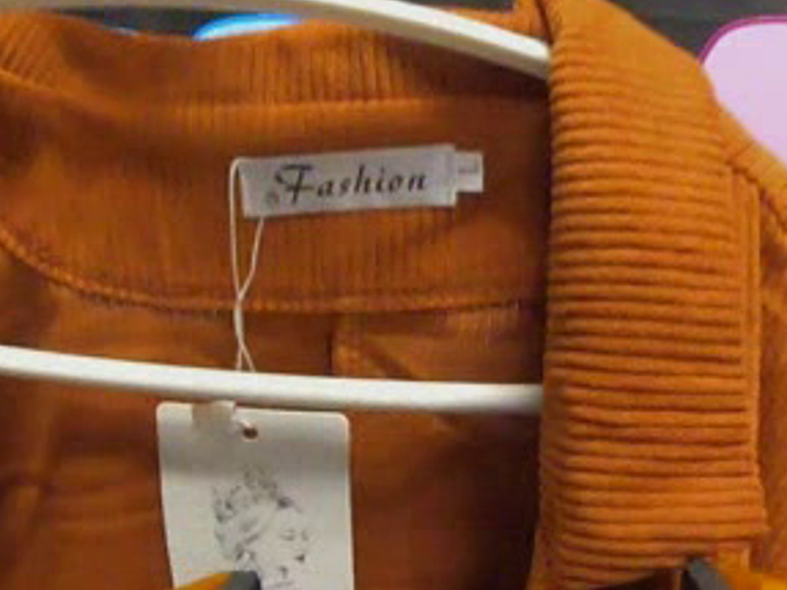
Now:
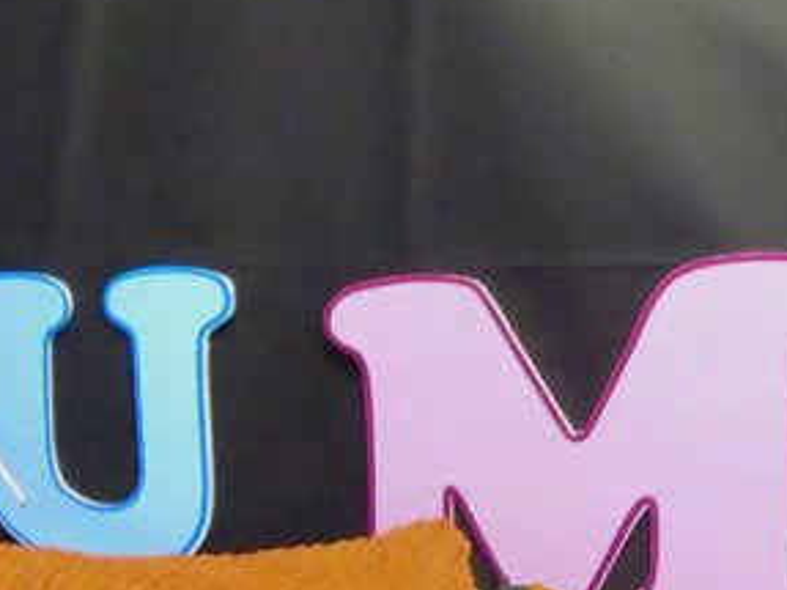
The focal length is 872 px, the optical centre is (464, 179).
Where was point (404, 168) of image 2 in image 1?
out of view
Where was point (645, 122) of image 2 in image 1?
out of view
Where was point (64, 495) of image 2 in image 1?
hidden
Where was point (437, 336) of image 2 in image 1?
hidden
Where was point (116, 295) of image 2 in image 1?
hidden
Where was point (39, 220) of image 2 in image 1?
out of view
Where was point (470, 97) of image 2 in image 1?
out of view
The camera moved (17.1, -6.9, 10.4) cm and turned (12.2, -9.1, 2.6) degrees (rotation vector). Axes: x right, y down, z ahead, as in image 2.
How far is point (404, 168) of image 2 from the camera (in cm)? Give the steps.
In image 1: out of view, so can't triangulate
Depth by eye ≈ 60.3 cm
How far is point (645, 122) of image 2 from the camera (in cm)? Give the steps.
In image 1: out of view, so can't triangulate
Depth by eye ≈ 55.0 cm
